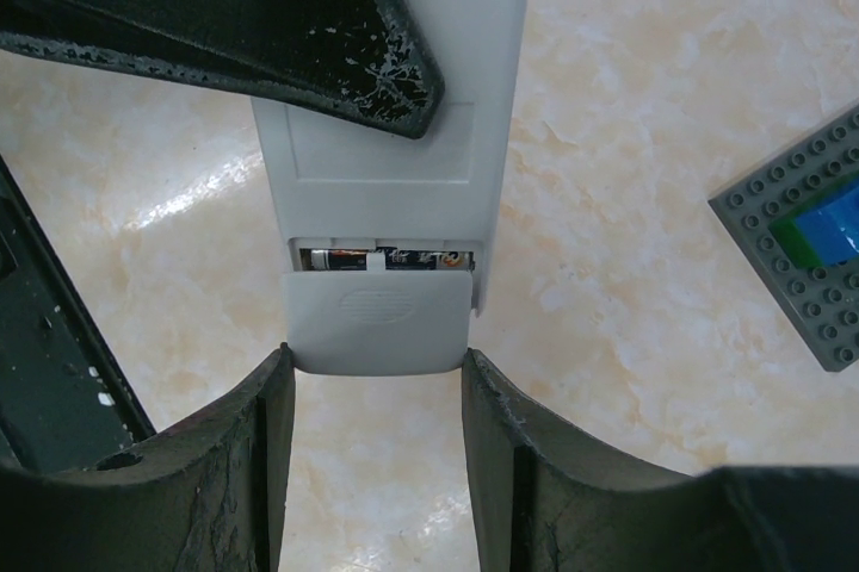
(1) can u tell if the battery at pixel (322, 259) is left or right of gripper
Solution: left
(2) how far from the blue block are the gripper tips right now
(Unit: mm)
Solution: 289
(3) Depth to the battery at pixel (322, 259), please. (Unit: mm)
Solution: 123
